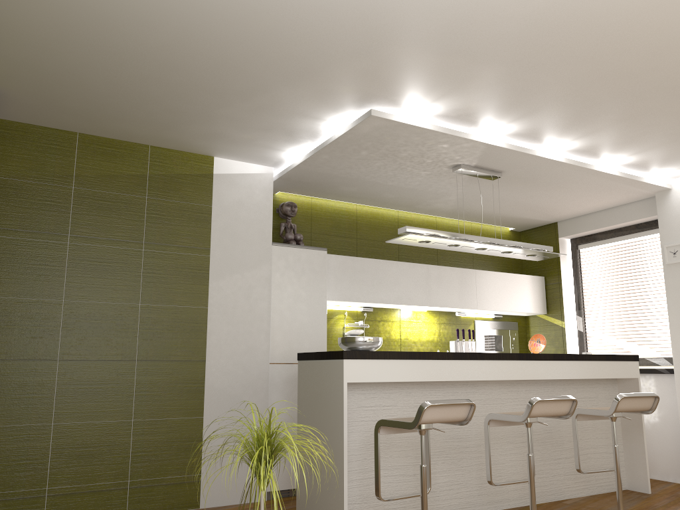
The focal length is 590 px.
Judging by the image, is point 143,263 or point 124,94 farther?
point 143,263

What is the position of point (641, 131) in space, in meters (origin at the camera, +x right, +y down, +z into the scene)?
(2.24, -0.92, 4.38)

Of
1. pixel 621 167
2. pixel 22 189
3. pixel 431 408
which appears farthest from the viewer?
pixel 621 167

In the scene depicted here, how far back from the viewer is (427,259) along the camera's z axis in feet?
21.1

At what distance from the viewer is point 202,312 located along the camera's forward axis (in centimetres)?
463

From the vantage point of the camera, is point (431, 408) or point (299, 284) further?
point (299, 284)

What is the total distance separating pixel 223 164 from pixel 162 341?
154cm

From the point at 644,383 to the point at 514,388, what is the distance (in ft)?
6.28

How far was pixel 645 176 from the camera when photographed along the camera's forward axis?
17.8 feet

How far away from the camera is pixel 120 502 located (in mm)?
4118

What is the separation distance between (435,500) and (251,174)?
9.62 feet

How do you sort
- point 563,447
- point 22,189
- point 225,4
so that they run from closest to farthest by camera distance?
point 225,4 < point 22,189 < point 563,447

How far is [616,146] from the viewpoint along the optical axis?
15.3ft

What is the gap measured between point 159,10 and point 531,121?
8.61 ft

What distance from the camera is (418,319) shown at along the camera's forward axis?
6.24 m

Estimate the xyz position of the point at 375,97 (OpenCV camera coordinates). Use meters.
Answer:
(0.23, -1.02, 3.83)

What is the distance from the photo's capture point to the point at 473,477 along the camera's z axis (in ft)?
14.0

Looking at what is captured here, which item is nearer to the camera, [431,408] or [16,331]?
[431,408]

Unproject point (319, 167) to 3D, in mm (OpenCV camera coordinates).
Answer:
(-169, -727, 4905)

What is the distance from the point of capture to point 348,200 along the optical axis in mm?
5857

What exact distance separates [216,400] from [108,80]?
2.44 meters

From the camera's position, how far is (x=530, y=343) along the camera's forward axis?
207 inches

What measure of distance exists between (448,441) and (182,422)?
1.97 m
